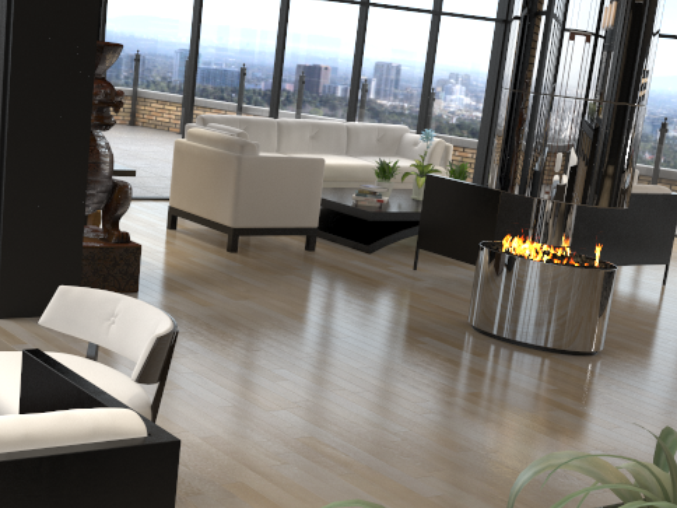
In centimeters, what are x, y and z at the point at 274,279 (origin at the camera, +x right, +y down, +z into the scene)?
(-45, 18, 865)

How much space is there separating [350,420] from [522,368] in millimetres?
1654

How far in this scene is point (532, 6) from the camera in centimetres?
733

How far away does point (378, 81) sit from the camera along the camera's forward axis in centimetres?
1318

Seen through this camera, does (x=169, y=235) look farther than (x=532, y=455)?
Yes

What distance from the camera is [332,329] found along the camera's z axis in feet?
24.1

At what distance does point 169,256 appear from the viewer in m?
9.02

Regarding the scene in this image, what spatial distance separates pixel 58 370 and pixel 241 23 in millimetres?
9099

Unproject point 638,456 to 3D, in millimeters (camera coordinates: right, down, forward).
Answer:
(1351, 918, 5611)

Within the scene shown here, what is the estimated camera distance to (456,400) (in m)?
6.16

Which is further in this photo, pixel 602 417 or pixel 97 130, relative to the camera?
pixel 97 130

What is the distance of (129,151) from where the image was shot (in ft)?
37.9

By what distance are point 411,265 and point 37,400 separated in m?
6.64

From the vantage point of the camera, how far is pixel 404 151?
1291 cm

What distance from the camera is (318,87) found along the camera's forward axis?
12715mm

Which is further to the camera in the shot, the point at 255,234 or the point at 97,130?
the point at 255,234

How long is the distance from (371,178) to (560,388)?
5.73m

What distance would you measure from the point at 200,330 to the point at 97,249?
3.25 ft

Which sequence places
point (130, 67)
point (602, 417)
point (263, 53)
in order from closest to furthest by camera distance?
1. point (602, 417)
2. point (130, 67)
3. point (263, 53)

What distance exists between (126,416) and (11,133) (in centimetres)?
400

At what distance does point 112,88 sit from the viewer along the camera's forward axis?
7380 millimetres

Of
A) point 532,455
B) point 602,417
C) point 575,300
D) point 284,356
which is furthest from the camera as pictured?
point 575,300

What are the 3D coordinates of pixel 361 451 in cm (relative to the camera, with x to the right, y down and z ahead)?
(10, 84, 522)
